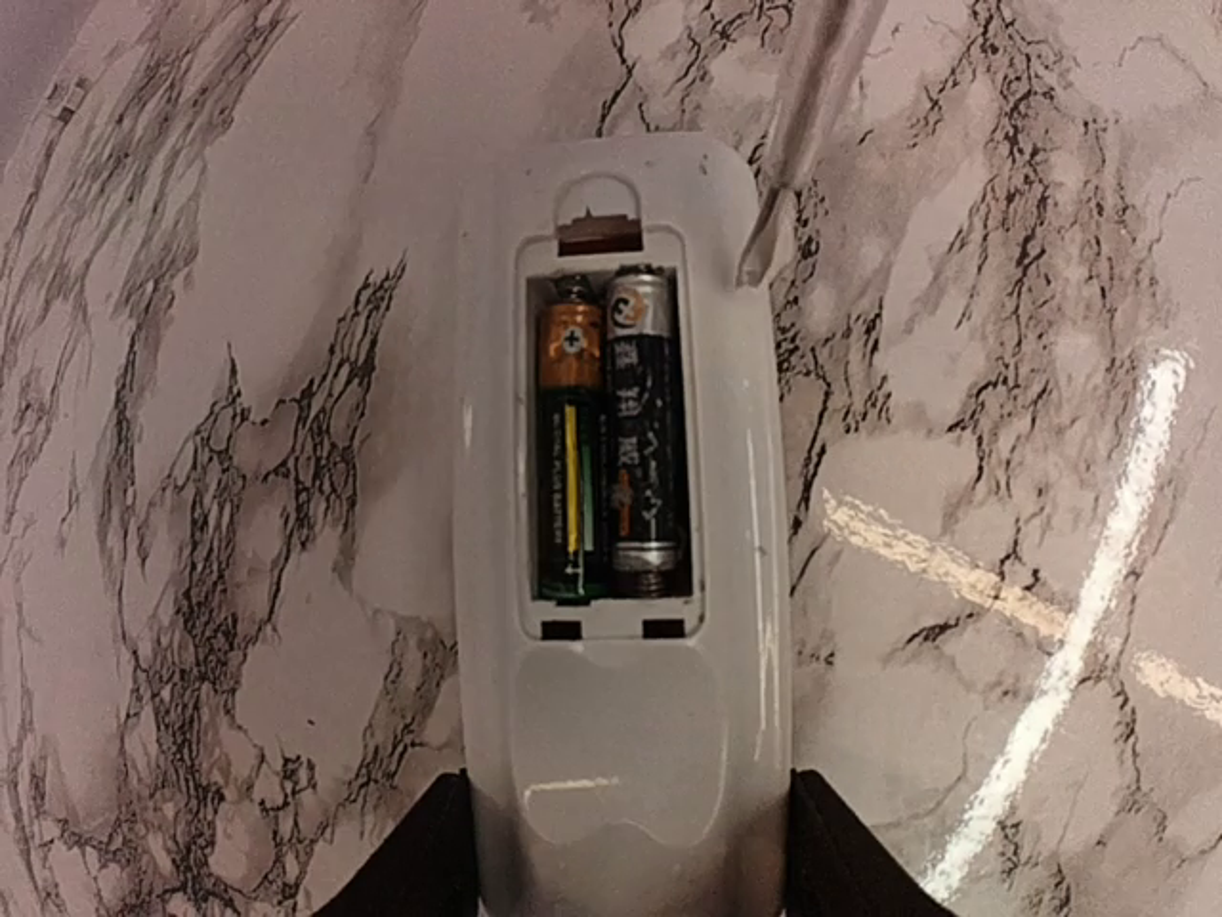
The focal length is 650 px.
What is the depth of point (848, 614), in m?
0.111
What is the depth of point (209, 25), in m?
0.172
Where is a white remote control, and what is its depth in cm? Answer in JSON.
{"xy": [631, 746], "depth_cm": 8.1}
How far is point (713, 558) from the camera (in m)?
0.083
